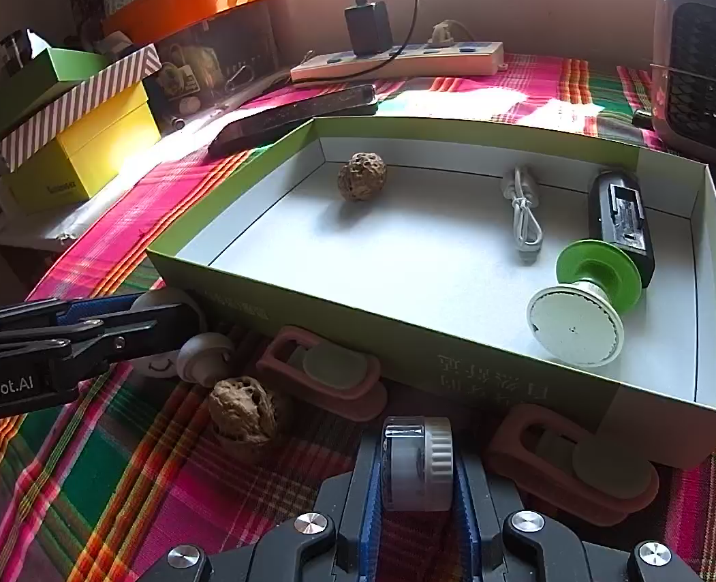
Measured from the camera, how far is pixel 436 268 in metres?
0.182

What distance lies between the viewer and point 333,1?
0.556 m

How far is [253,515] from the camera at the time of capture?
0.123m

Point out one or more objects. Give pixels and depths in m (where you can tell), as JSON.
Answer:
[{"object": "white cable", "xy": [524, 214]}, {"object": "green-edged white box", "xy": [309, 321], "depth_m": 0.142}, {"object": "small white cylinder", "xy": [417, 463], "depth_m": 0.100}, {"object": "walnut", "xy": [362, 176], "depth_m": 0.220}, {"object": "green-and-white spool", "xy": [586, 302], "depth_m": 0.111}]

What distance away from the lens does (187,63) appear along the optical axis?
1.736 ft

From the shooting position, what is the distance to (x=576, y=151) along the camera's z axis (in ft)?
0.617

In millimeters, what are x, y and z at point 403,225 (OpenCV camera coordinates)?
(23, -33, 210)

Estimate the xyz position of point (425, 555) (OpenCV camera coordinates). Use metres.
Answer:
(0.017, 0.075, 0.101)

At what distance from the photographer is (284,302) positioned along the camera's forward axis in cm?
14.3

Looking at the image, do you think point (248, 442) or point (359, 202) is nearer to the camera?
point (248, 442)

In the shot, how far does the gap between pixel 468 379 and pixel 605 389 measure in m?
0.041

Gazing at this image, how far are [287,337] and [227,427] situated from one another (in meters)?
0.039

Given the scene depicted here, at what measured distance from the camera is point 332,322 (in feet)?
0.442

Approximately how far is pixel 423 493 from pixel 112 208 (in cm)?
40.5

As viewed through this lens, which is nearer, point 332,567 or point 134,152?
point 332,567

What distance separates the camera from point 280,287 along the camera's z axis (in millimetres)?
139

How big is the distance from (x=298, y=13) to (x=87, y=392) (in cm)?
65.7

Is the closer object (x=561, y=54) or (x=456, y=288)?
(x=456, y=288)
